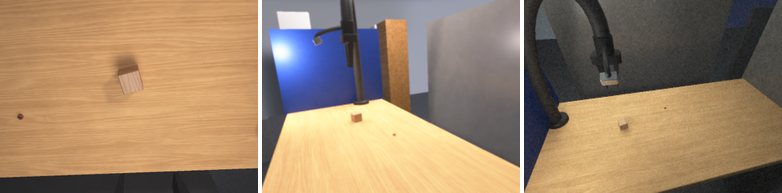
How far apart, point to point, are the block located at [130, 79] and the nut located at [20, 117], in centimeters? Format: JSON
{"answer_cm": 23.1}
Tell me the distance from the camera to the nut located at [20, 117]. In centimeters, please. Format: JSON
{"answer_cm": 35.4}
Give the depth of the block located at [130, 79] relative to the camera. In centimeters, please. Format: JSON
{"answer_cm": 28.8}
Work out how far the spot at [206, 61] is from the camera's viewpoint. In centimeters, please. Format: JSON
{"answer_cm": 31.0}
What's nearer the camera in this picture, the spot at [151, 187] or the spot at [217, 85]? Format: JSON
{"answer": "spot at [217, 85]"}
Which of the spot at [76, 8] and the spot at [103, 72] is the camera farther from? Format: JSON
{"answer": "spot at [103, 72]"}
